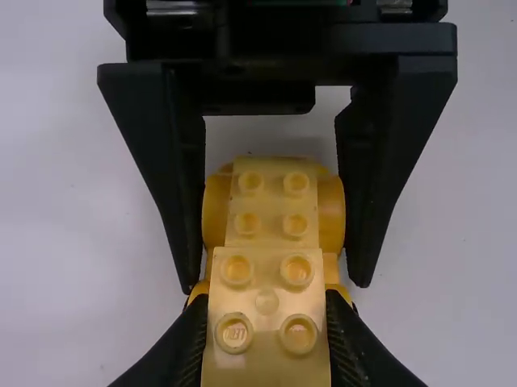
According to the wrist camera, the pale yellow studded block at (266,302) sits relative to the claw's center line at 1 centimetre up.
